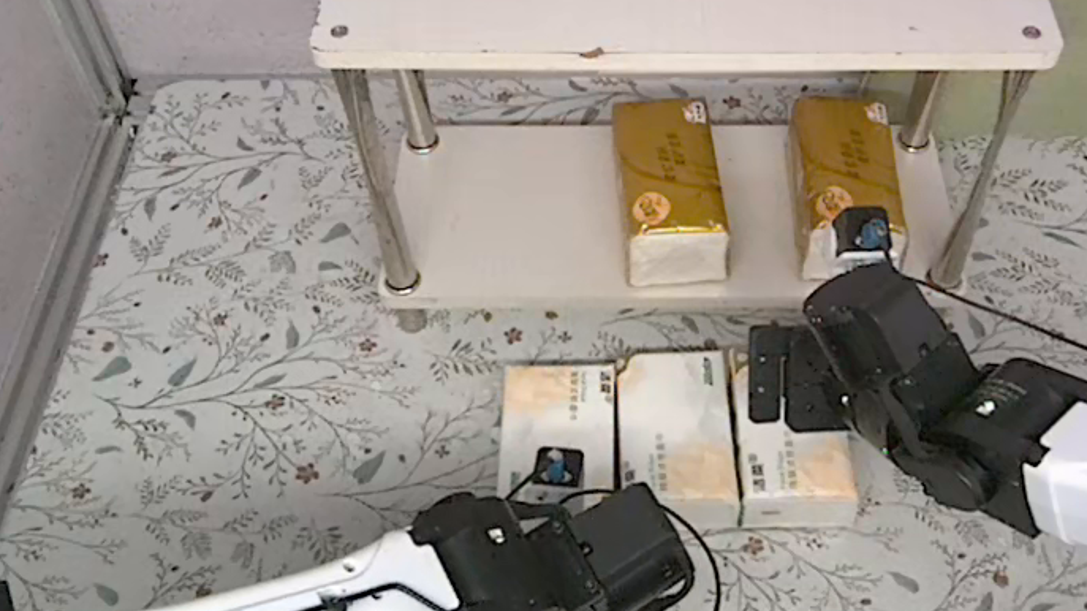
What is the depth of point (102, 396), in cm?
100.4
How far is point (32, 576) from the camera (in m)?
0.901
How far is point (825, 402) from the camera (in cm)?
77.6
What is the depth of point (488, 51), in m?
0.775
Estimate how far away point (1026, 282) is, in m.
1.085
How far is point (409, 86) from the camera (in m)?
1.039
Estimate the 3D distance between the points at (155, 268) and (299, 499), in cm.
28.8
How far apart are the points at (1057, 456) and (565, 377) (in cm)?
45.2
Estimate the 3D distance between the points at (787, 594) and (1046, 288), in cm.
38.6
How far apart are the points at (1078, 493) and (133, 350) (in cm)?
80.3
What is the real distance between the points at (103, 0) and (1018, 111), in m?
0.902
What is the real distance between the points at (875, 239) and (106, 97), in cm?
88.2
